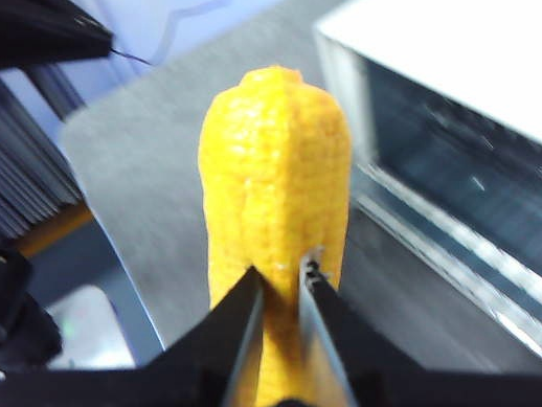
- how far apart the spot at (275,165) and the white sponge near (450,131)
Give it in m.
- No white sponge in view, so I can't say.
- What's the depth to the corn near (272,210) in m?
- ~0.120 m
